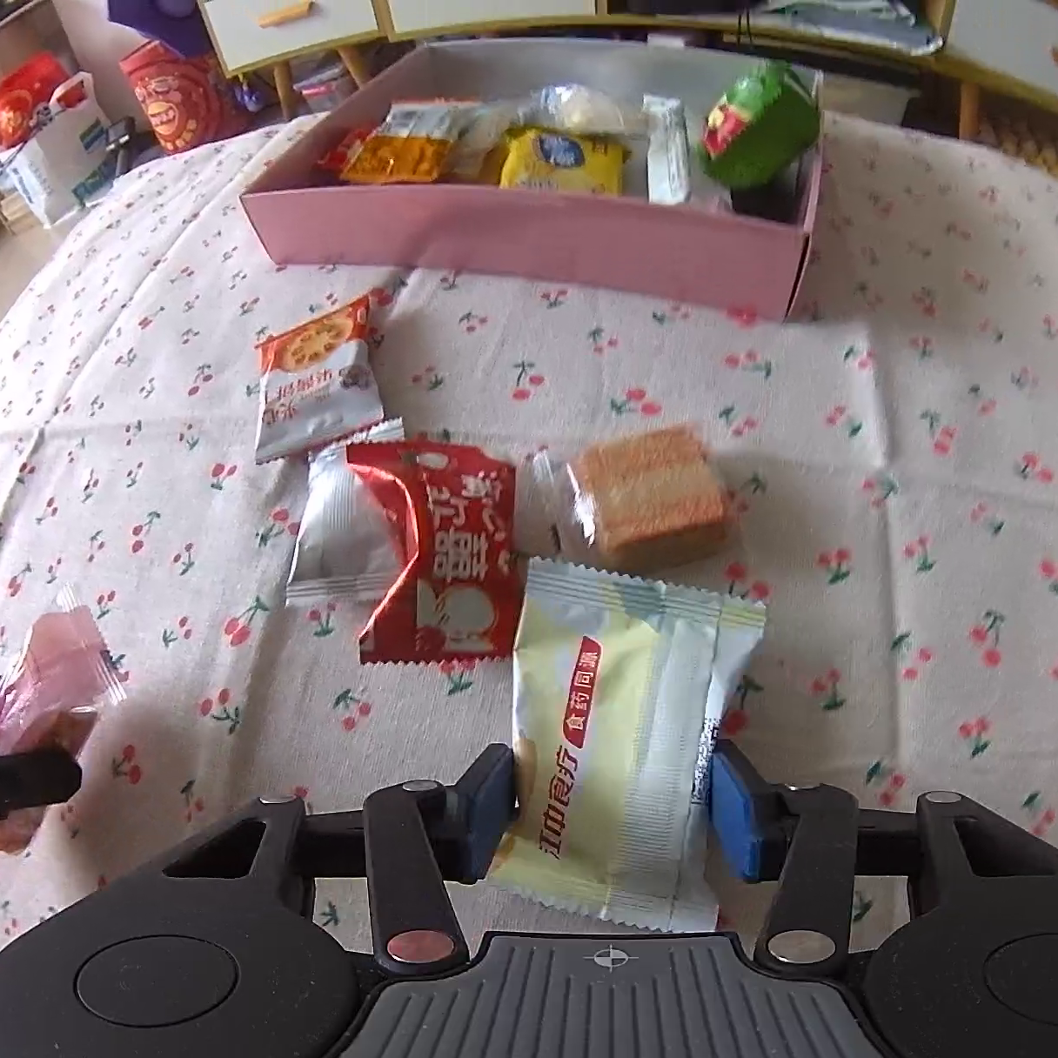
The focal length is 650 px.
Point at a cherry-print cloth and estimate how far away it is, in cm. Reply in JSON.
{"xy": [1004, 544], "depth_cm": 19.3}
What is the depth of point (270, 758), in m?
0.17
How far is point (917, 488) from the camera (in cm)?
20.3
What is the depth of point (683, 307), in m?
0.24
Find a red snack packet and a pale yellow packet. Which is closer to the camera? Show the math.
Red snack packet: at (453, 602), depth ≈ 16.8 cm
Pale yellow packet: at (612, 658), depth ≈ 13.7 cm
Compare the depths: 13.7 < 16.8
Closer to the camera: pale yellow packet
